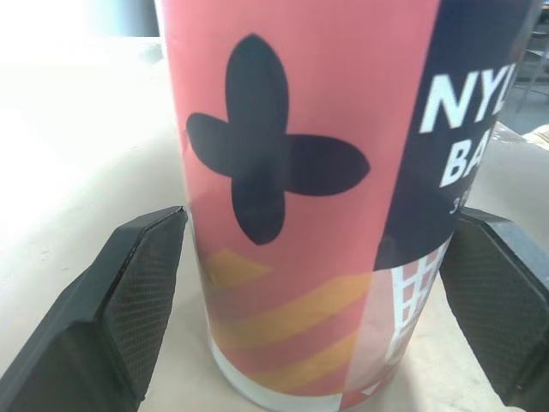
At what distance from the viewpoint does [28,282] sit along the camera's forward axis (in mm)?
120

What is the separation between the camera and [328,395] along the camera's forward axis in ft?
0.261

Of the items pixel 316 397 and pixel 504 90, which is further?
pixel 316 397

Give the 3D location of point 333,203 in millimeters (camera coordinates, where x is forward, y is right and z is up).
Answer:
(53, 9, 0)

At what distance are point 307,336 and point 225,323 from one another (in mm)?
19

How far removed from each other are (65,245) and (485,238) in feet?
0.482

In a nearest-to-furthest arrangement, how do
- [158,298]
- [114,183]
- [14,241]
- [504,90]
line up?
1. [504,90]
2. [158,298]
3. [14,241]
4. [114,183]

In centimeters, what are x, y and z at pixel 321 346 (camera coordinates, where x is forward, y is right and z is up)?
(6.8, 0.9, -2.9)

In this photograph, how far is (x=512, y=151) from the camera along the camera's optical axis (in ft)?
0.701

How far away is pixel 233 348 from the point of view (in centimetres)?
7.9

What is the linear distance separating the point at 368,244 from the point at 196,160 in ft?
0.109

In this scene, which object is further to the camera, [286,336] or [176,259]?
[176,259]

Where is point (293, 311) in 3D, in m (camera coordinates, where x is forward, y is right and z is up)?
(0.064, 0.003, -0.020)

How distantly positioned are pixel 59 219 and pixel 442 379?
16.2 cm

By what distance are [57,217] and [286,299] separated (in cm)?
13.7

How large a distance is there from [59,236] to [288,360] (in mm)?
120

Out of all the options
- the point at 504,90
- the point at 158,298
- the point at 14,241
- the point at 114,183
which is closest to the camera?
the point at 504,90

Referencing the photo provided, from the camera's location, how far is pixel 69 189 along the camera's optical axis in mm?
175

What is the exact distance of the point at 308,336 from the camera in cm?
6.7

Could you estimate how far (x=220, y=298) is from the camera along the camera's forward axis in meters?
0.071

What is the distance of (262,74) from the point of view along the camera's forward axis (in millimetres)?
45

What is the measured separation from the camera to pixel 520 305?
0.061 m

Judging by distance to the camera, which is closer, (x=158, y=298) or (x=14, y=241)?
(x=158, y=298)
